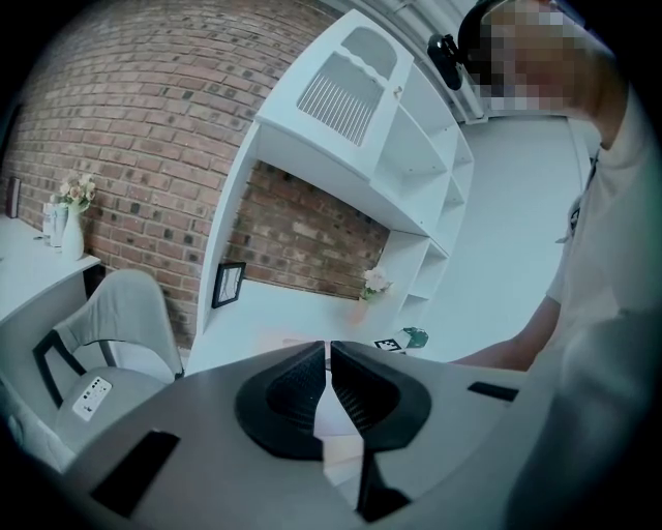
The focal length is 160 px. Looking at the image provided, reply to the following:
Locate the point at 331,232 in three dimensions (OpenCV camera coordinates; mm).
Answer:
(21, -158, 734)

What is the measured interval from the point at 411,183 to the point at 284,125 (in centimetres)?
70.3

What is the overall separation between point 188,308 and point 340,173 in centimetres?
79.2

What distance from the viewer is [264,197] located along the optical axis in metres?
0.559

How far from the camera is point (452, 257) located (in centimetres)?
73.9

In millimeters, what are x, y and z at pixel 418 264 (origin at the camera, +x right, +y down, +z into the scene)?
(395, -4, 621)

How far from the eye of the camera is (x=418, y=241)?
0.641 meters

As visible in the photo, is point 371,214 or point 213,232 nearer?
point 213,232

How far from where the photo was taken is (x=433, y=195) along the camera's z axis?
0.595 meters

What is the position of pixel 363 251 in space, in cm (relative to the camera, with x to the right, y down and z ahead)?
(20.2, -8.0, 85.3)

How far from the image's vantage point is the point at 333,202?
69.0 centimetres

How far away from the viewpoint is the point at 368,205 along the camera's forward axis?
0.558 metres

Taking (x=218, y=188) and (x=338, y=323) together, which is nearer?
(x=218, y=188)

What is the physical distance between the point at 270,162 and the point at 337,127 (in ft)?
0.865

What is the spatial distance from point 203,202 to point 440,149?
1087 millimetres

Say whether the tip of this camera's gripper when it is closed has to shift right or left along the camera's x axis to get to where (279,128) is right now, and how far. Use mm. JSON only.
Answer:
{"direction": "left", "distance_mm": 104}

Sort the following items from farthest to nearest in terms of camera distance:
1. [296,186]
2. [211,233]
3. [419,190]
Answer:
[419,190], [296,186], [211,233]

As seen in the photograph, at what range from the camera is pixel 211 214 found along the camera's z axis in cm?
49.0

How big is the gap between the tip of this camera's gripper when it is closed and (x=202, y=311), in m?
0.358

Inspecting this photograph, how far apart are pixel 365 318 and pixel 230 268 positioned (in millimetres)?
671

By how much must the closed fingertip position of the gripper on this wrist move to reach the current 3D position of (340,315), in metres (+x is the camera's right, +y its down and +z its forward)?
(0.062, 0.203, 0.669)

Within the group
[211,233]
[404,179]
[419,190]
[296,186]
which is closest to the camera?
[211,233]

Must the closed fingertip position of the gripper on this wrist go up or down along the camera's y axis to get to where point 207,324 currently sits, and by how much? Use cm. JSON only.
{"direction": "down", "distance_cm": 11.3}

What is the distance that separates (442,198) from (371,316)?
0.651m

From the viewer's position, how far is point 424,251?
2.000 ft

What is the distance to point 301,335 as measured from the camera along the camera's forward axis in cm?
50.4
